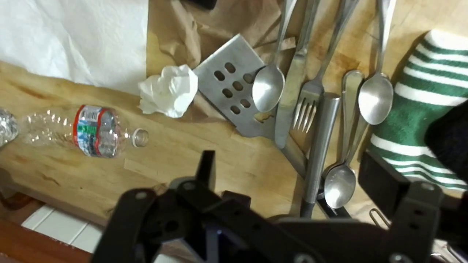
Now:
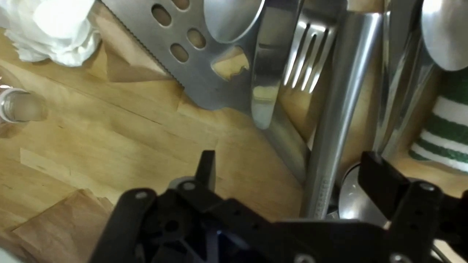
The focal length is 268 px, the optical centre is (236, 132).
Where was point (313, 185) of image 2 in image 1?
[309, 178]
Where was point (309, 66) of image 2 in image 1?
[306, 118]
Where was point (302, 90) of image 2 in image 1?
[303, 129]
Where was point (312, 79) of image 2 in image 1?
[308, 124]
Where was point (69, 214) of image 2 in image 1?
hidden
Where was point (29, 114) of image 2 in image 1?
[144, 142]
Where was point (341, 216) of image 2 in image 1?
[325, 195]
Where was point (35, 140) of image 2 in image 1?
[137, 154]
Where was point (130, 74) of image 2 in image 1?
[205, 120]
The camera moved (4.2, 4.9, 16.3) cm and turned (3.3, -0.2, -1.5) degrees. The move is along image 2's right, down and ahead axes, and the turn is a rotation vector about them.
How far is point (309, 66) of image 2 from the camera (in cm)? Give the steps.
In image 1: (306, 118)
Lens distortion: small
Corrected for the turn = (306, 118) rotated by (-3.3, 0.2, 1.5) degrees = (307, 135)
Parallax in y = 135 - 66 = 69 px
Pixels from centre = 135 - 132 = 3 px
Depth = (focal length * move down - pixels from centre * move ahead) / parallax = (268 * 4.9 - 3 * 16.3) / 69 = (1313.2 - 48.9) / 69 = 1264.3 / 69 = 18.3 cm
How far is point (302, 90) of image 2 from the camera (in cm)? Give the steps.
In image 1: (303, 129)
Lens distortion: small
Corrected for the turn = (303, 129) rotated by (-3.3, 0.2, 1.5) degrees = (304, 146)
Parallax in y = 146 - 90 = 56 px
Pixels from centre = 146 - 132 = 14 px
Depth = (focal length * move down - pixels from centre * move ahead) / parallax = (268 * 4.9 - 14 * 16.3) / 56 = (1313.2 - 228.2) / 56 = 1085 / 56 = 19.4 cm
